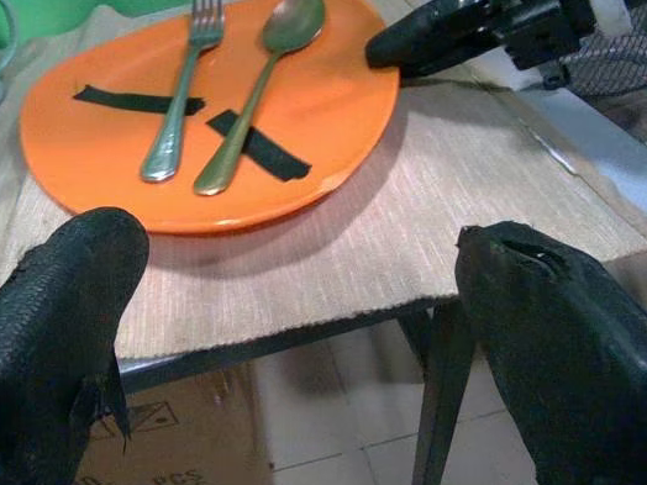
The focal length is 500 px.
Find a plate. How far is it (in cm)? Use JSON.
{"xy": [353, 109], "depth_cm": 25.9}
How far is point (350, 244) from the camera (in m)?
0.208
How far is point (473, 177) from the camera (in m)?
0.224
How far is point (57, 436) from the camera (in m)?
0.066
